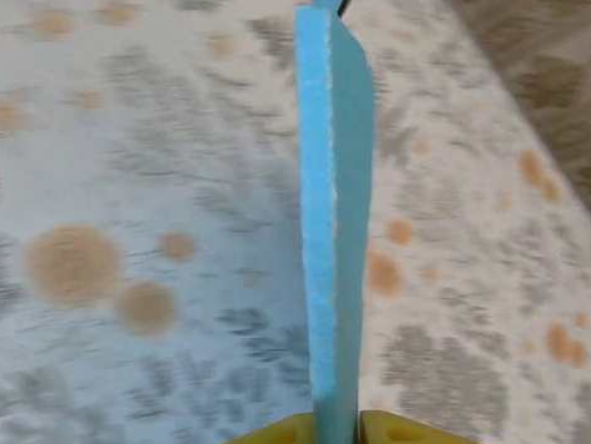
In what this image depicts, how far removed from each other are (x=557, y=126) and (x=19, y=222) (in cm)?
53.0

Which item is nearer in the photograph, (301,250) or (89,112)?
(89,112)

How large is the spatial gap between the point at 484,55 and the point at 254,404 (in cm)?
40.1

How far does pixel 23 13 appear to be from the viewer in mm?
262

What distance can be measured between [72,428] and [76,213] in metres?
0.106

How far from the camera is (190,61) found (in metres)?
0.307

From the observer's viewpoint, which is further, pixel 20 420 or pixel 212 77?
pixel 212 77

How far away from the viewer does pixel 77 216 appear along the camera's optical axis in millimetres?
257

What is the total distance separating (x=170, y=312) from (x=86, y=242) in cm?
5.6

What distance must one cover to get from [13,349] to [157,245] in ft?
0.276

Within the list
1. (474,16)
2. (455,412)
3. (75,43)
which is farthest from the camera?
(474,16)

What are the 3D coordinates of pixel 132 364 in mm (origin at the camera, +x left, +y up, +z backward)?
(85, -75, -257)

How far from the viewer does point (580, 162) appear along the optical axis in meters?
0.552

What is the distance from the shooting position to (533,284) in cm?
46.2

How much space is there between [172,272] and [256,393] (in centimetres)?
8.8

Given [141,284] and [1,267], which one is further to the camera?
[141,284]

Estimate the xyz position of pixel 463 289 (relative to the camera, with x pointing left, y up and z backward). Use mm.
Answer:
(-144, -58, -405)

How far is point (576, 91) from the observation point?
0.493m

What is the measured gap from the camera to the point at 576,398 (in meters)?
0.472

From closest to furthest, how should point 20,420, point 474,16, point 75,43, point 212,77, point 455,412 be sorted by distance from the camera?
1. point 20,420
2. point 75,43
3. point 212,77
4. point 455,412
5. point 474,16

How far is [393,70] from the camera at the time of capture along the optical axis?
40.5 cm

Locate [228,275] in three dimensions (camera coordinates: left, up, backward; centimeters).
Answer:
(4.0, -3.2, -29.5)

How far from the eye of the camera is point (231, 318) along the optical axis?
0.291 meters
